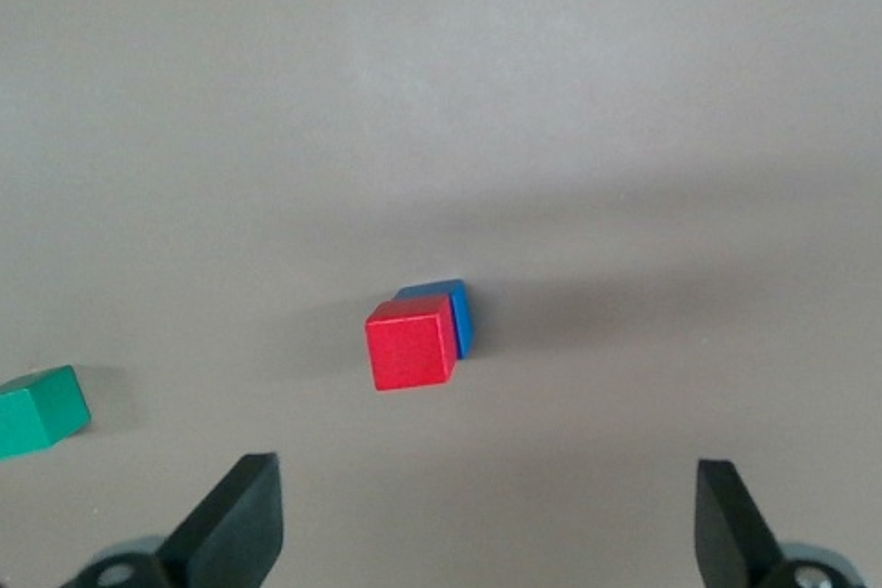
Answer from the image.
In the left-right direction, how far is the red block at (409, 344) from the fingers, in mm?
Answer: 72mm left.
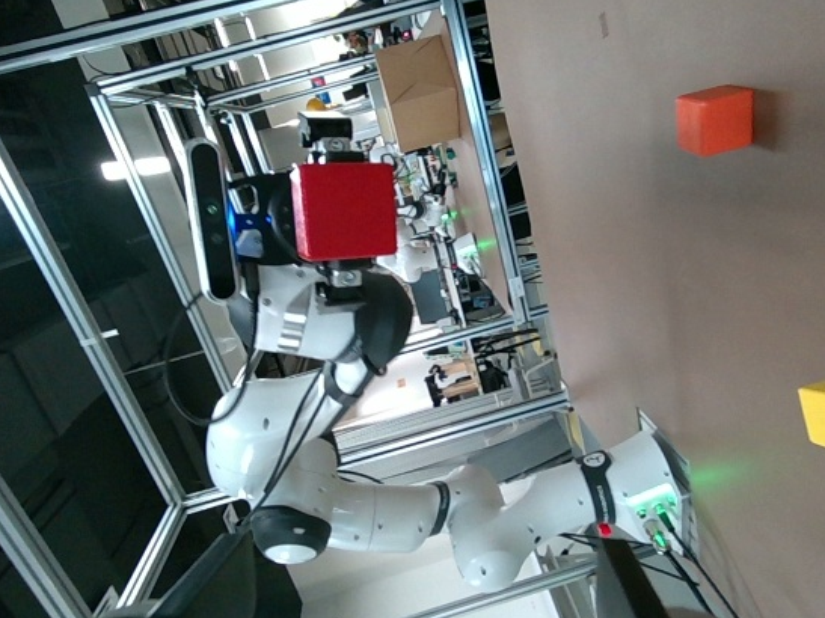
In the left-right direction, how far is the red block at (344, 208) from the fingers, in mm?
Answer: 68mm left.
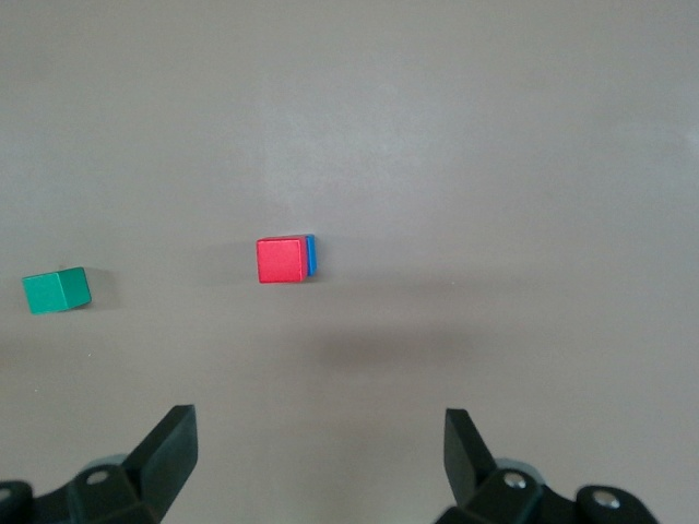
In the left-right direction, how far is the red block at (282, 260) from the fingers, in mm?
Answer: 64mm left.
